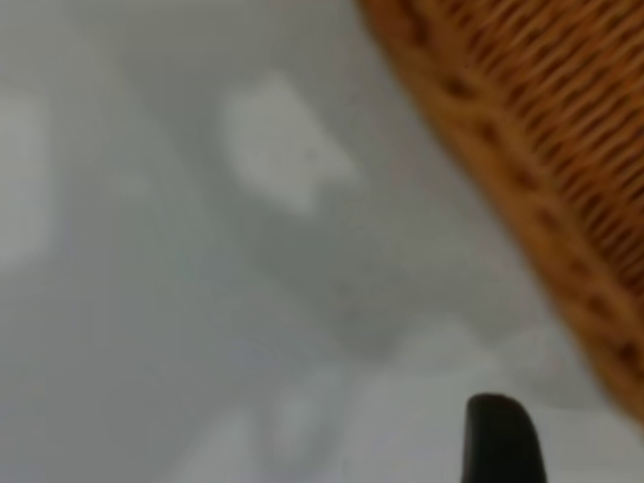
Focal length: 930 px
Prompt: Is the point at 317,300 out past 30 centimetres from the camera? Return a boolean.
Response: false

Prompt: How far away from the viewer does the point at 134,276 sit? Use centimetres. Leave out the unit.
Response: 23.3

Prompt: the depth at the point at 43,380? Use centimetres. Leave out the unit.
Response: 22.9

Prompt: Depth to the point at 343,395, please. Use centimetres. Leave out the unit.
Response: 24.7

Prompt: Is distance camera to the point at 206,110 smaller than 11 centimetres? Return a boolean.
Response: false

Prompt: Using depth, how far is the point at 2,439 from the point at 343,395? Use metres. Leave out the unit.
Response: 0.084

